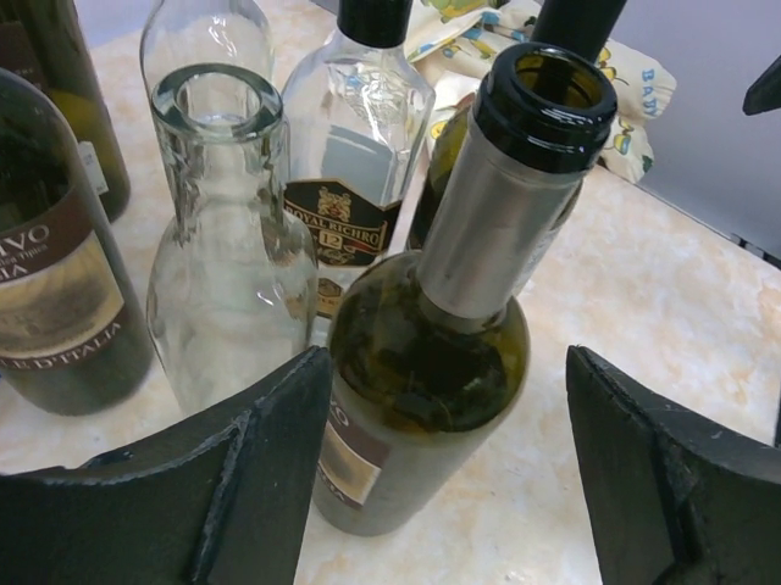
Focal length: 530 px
Q: Pushing the wine bottle @ column 16, row 33 leftward: does that bring it nearer the image centre?
A: no
Q: In image pixel coordinates, with x growing rightward, does the wine bottle @ column 16, row 33 have a larger x value than the labelled bottle @ column 356, row 92?
A: no
